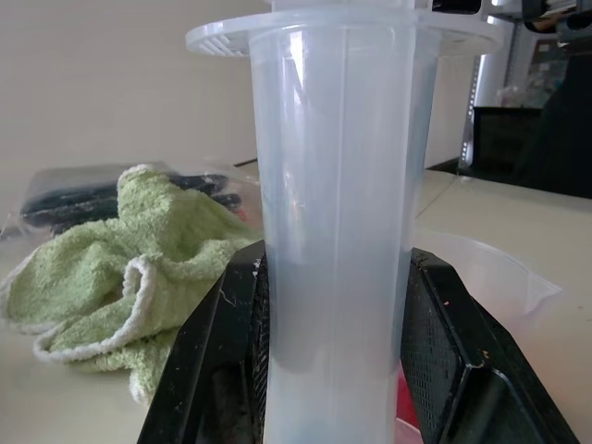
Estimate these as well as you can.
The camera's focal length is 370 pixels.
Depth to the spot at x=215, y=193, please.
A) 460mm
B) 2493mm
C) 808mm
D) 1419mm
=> A)
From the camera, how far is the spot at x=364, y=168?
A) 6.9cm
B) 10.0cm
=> A)
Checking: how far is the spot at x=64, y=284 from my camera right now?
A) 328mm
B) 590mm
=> A)
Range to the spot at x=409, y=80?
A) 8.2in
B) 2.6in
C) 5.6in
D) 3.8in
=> B)
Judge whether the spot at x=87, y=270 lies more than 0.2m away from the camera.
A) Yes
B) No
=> A)
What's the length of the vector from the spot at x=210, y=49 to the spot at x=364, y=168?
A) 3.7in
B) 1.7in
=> B)
